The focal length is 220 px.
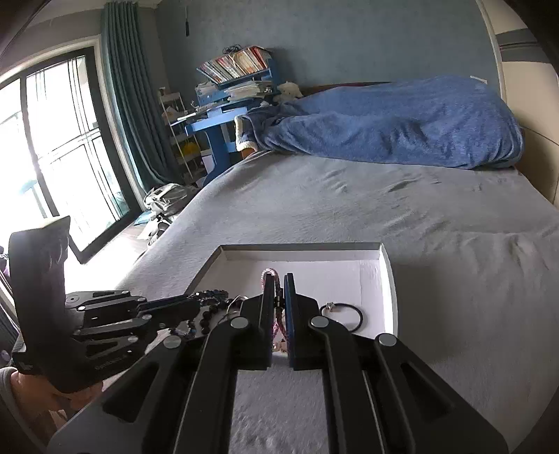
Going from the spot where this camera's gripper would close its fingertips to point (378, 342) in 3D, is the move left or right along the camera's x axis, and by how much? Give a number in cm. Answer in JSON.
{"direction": "right", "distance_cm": 3.6}

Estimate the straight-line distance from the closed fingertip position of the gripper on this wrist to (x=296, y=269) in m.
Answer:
0.227

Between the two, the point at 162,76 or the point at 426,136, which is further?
the point at 162,76

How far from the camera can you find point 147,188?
5.586ft

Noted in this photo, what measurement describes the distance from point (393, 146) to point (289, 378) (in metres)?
0.863

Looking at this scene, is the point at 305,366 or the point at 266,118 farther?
the point at 266,118

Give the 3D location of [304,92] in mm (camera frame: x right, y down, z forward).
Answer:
(211, -1057, 1411)

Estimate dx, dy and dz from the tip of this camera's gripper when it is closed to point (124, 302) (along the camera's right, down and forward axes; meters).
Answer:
(-0.136, 0.029, 0.019)

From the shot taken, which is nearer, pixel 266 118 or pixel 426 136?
pixel 426 136

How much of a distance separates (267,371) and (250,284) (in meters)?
0.156

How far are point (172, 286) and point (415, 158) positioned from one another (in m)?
0.902

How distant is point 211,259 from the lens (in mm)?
374

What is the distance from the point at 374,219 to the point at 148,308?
433 mm

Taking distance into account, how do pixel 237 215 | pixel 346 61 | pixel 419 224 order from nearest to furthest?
pixel 419 224 → pixel 237 215 → pixel 346 61

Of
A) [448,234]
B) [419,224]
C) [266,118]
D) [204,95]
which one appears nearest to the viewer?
[448,234]

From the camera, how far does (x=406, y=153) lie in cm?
70.7

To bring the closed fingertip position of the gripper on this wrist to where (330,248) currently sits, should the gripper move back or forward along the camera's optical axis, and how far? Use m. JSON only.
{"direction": "forward", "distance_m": 0.207}

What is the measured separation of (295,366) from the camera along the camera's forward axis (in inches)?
2.54

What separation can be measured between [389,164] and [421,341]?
715mm

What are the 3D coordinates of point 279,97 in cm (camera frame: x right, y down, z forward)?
(1.9, -100.0, 142.2)

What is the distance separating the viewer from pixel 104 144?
54.80 inches

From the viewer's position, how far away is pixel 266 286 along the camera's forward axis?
10.7 cm

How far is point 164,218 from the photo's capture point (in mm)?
1425

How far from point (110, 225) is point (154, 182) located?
0.621 metres

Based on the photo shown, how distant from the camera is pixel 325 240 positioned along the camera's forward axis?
41.0cm

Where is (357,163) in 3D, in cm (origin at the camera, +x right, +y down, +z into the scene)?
(32.0, -26.2, 78.4)

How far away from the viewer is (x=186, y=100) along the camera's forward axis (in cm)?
178.9
